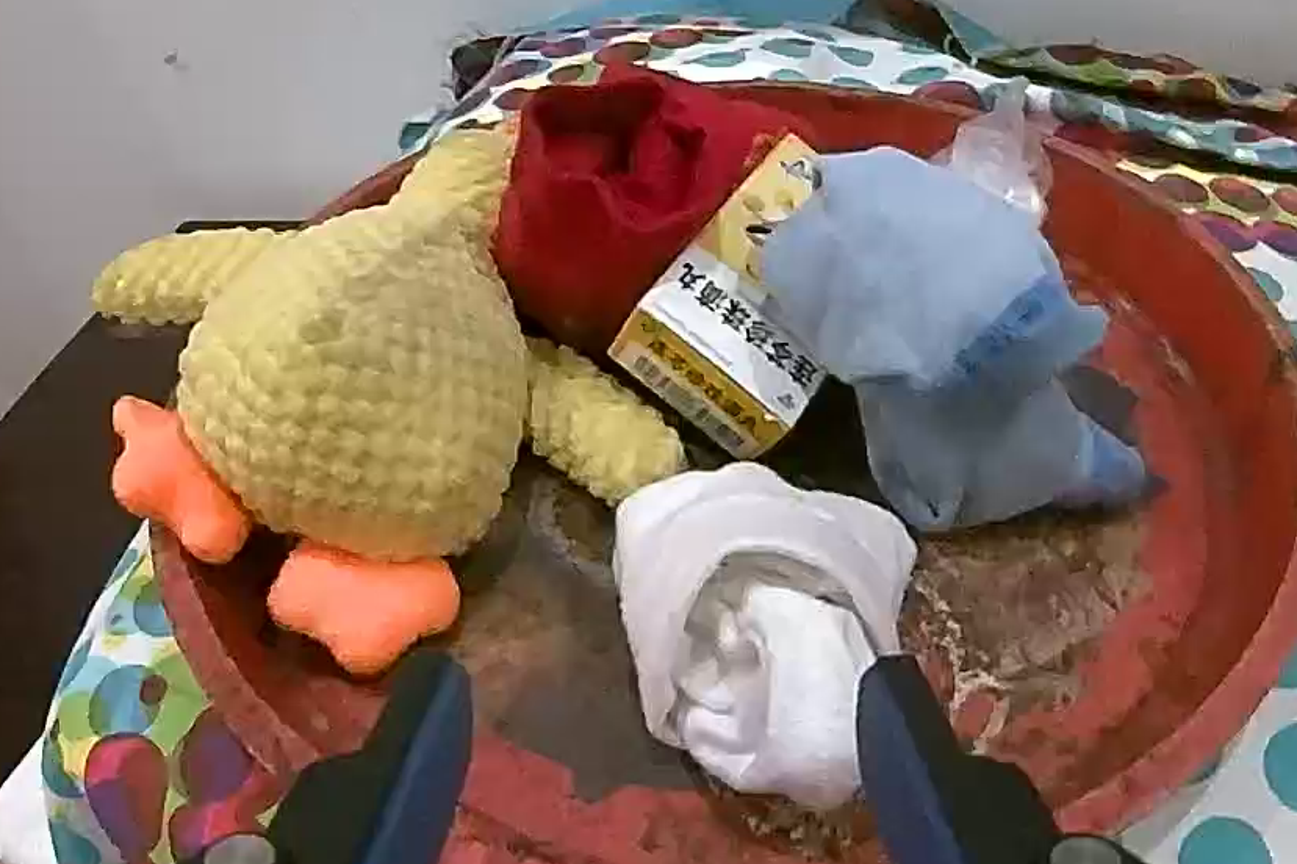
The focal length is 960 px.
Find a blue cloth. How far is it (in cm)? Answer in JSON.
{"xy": [916, 285], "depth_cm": 20.5}
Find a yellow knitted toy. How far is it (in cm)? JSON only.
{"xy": [360, 398], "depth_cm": 20.4}
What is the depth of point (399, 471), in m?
0.210
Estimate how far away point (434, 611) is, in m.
0.222
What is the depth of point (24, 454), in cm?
52.3
